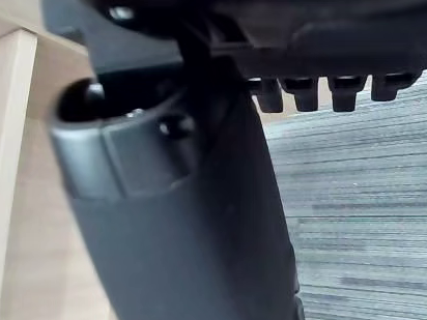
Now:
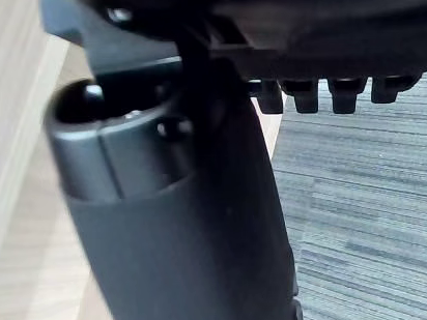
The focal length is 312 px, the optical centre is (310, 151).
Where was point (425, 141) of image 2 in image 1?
[395, 161]
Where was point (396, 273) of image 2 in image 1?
[395, 300]
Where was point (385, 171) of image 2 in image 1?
[362, 199]
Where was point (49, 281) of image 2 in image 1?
out of view
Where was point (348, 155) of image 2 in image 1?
[326, 190]
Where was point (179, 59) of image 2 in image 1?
on the gripper
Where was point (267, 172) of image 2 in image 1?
on the gripper
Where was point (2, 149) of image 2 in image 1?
out of view
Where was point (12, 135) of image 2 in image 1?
out of view
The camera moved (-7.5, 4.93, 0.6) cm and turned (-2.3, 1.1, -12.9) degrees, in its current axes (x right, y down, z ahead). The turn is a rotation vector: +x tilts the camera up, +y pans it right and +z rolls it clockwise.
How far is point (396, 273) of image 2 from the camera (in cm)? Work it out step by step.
Match in image 1: (395, 300)
Lens distortion: small
With the camera's turn undone = (395, 300) rotated by (2.3, -1.1, 12.9) degrees = (354, 299)
Shift in x = 354 - 396 = -42 px
Pixels from centre = 354 - 310 = 44 px
Depth = (focal length * move right - pixels from centre * move ahead) / shift = (312 * (-7.5) - 44 * 0.6) / (-42) = (-2340 - 26.4) / (-42) = -2366.4 / (-42) = 56.3 cm
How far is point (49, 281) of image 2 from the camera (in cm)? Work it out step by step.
Match in image 1: out of view, so can't triangulate
Depth by eye ~ 61.8 cm
